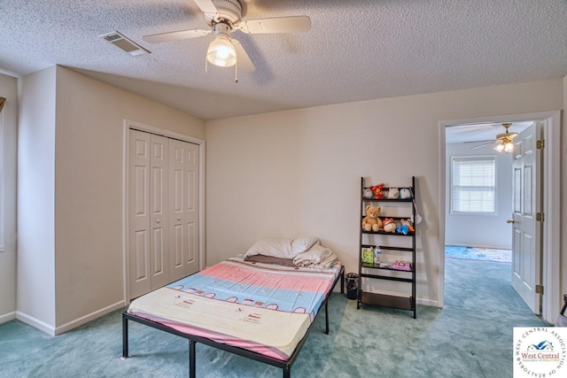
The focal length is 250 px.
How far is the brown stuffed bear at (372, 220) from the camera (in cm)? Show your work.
Edges: (372, 205), (372, 231)
Actual size ≈ 29.6 cm
Size in the image = 231 - 205 = 26 px
Distance = focal length · actual size / size in the image = 250 · 29.6 / 26 = 284.6 cm
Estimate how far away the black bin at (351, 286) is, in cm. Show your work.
Edges: (351, 272), (351, 299)
Actual size ≈ 32.5 cm
Size in the image = 299 - 272 = 27 px
Distance = focal length · actual size / size in the image = 250 · 32.5 / 27 = 300.9 cm
